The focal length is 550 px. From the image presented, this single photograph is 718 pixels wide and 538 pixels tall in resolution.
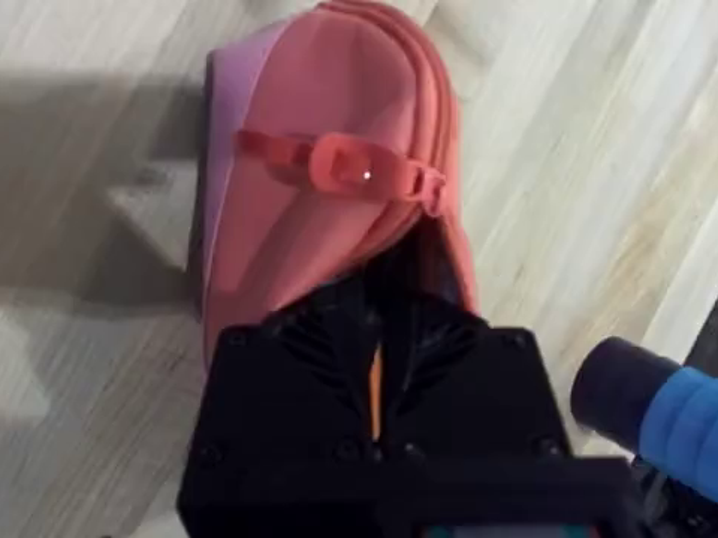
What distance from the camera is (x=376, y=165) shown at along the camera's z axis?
17.4 centimetres

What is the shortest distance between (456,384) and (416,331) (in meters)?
0.022

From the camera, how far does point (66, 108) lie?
7.65 inches

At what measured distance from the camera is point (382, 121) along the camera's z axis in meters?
0.182

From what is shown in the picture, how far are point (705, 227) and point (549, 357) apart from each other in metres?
0.194

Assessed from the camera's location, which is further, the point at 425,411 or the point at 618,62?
the point at 618,62

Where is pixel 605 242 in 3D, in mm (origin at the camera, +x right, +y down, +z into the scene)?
(173, -18, 380)

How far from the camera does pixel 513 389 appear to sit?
143mm

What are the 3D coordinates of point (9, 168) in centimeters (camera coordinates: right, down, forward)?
(-12.0, -3.5, 19.1)

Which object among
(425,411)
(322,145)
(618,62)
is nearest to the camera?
(425,411)

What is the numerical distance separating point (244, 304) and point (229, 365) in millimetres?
49

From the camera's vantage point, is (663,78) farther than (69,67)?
Yes

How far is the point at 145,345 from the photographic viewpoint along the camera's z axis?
23.2 cm

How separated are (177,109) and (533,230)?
8.72 inches

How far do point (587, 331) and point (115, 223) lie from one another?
326mm

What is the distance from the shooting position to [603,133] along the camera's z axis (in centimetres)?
34.9

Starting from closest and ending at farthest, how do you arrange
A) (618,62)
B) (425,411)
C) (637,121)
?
1. (425,411)
2. (618,62)
3. (637,121)

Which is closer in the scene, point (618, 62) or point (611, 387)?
point (618, 62)

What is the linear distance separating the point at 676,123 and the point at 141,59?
1.186 ft

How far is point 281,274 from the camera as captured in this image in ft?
0.604

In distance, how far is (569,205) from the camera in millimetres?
350

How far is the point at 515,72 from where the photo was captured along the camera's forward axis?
29.6 cm

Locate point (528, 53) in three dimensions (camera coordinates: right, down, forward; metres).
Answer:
(0.093, -0.119, 0.297)
